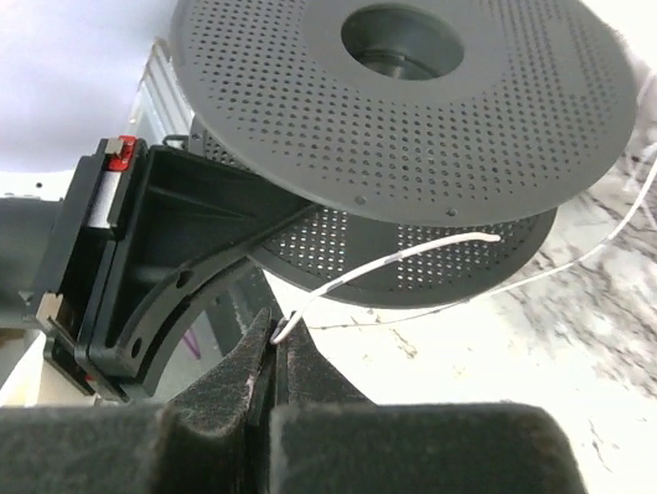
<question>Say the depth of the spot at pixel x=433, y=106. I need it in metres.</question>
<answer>0.186</answer>
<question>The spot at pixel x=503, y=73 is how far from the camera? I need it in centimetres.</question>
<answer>20.0</answer>
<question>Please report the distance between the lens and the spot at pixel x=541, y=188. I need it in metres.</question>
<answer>0.169</answer>
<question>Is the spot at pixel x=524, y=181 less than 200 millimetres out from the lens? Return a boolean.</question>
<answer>True</answer>
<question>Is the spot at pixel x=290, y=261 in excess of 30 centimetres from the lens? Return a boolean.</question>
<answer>False</answer>
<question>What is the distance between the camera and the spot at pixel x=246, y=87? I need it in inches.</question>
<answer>7.1</answer>
